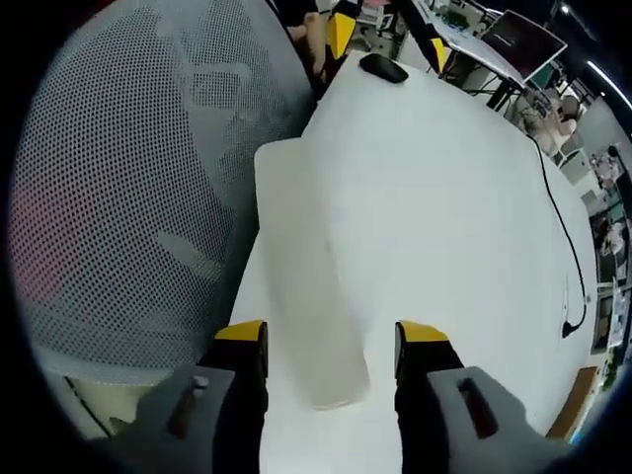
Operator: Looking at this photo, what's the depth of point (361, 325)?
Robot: approximately 164 mm
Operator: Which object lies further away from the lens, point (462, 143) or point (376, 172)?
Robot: point (462, 143)
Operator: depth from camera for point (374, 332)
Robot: approximately 163 mm
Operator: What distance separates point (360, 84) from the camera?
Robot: approximately 287 mm
